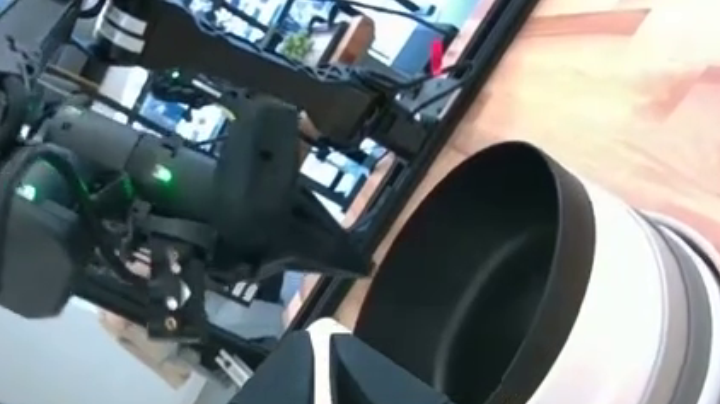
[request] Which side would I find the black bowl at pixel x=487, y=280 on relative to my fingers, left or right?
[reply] right
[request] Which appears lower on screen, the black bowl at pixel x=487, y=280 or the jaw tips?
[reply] the jaw tips
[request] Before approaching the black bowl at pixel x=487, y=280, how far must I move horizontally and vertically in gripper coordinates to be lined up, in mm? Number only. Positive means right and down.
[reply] [103, 62]
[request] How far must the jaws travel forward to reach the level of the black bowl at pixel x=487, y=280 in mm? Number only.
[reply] 187
